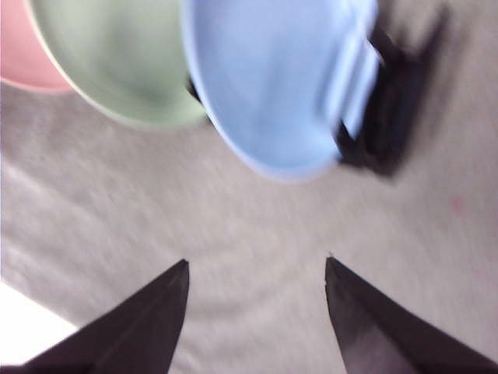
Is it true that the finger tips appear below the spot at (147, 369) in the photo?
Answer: no
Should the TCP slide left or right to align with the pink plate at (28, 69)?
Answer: left
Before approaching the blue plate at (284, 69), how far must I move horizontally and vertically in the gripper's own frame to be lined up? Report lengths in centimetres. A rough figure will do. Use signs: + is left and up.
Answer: [-2, 6]
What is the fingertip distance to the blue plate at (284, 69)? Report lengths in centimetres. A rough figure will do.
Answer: 21
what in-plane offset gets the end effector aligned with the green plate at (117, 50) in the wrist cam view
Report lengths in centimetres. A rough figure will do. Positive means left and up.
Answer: [12, 7]
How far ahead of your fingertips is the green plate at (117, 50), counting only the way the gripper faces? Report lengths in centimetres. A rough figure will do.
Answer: 23
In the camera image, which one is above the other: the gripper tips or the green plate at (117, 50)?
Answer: the green plate at (117, 50)
